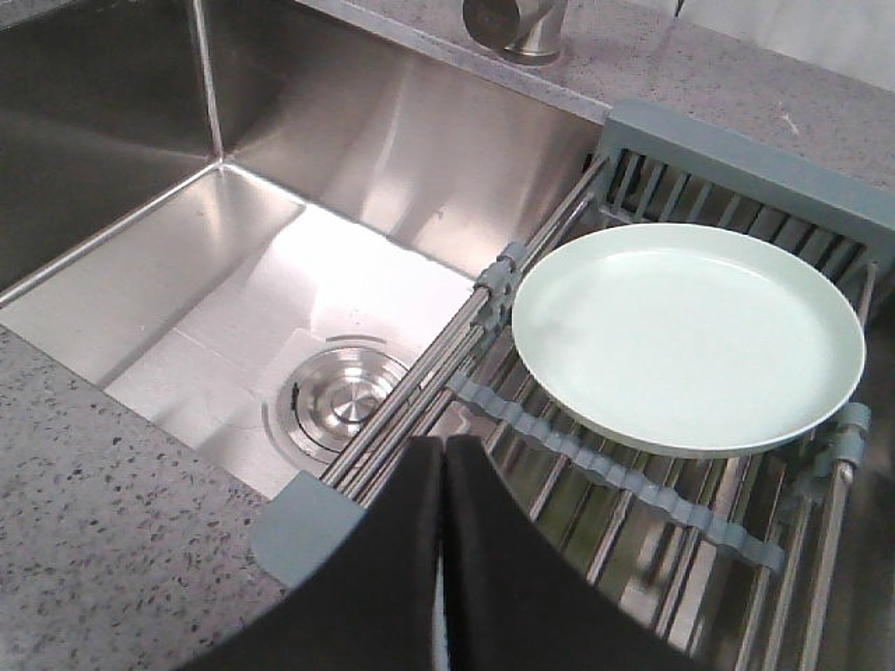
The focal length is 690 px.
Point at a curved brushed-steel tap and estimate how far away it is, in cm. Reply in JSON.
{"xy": [520, 28], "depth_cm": 45.1}
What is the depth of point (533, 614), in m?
0.067
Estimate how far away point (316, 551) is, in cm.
21.7
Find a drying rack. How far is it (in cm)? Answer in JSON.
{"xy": [663, 167], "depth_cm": 45.0}
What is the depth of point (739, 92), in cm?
50.5
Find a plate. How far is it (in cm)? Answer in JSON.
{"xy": [688, 341], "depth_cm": 37.1}
